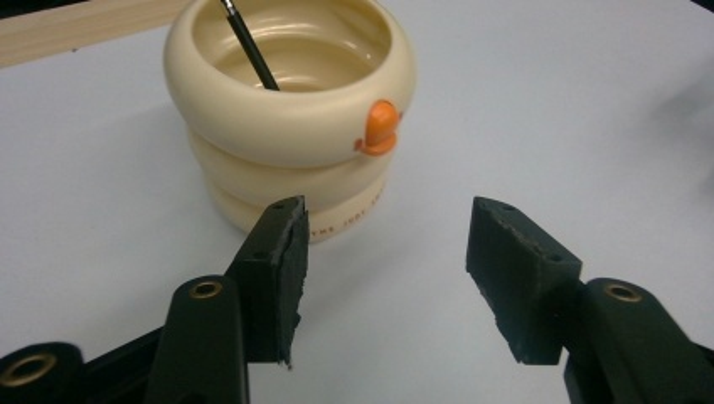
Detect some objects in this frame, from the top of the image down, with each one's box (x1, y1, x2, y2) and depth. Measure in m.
- cream ceramic cup: [165, 0, 416, 241], 0.201 m
- black pen: [221, 0, 280, 91], 0.161 m

